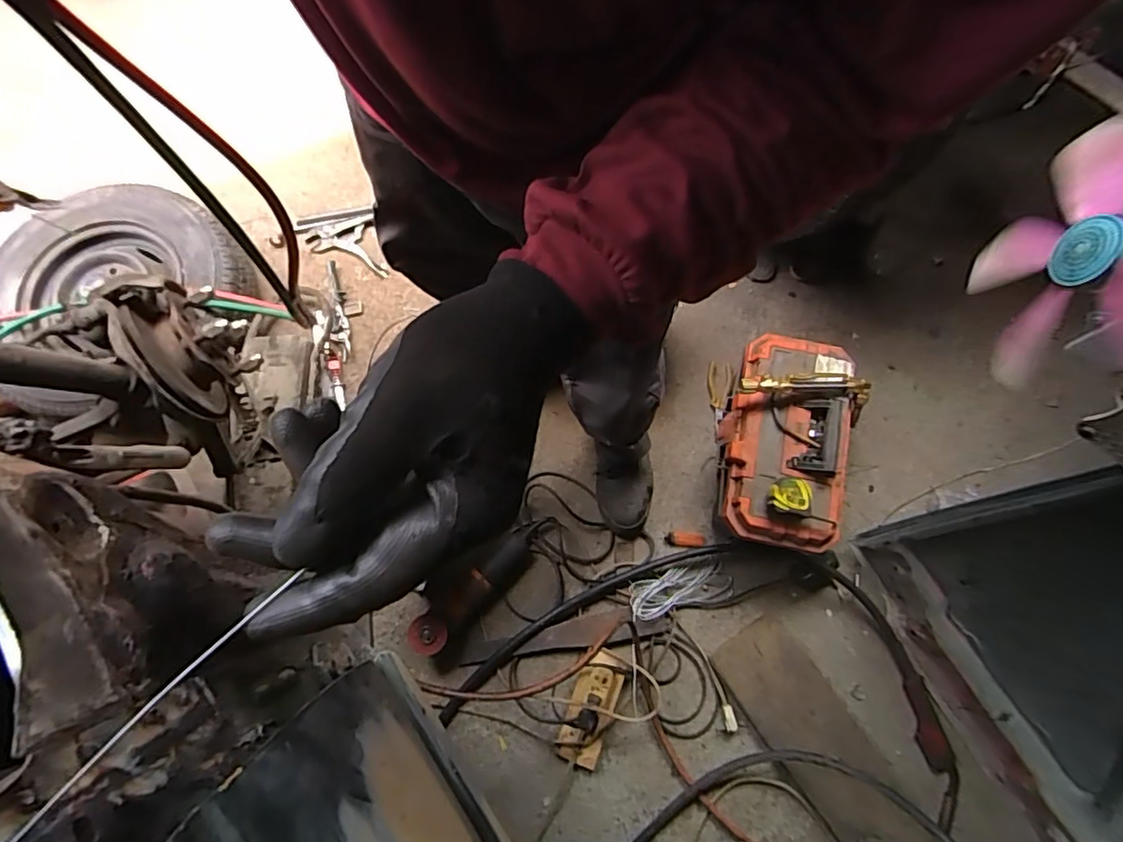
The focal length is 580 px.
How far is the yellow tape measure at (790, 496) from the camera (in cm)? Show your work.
Opposite edges: (768, 496), (812, 496)
Actual span ≈ 7.5 cm
Span in the image = 812 - 768 = 44 px
Depth = focal length × actual span / span in the image = 580 × 7.5 / 44 = 98.9 cm
